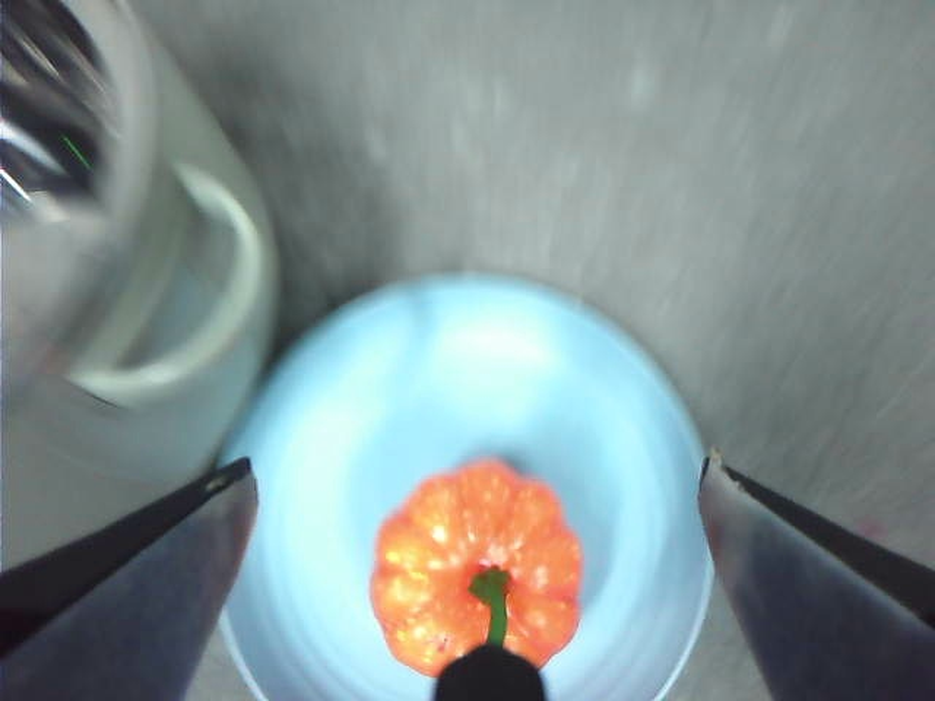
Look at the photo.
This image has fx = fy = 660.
Are my finger tips less than 0.2 m off from the pumpkin? Return a boolean.
True
Lateral offset direction of the blue plate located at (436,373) relative to the TCP: left or right?
Looks like left.
Would a 0.3 m advance of the TCP along its approach vector fall short of the blue plate? Return a boolean.
False
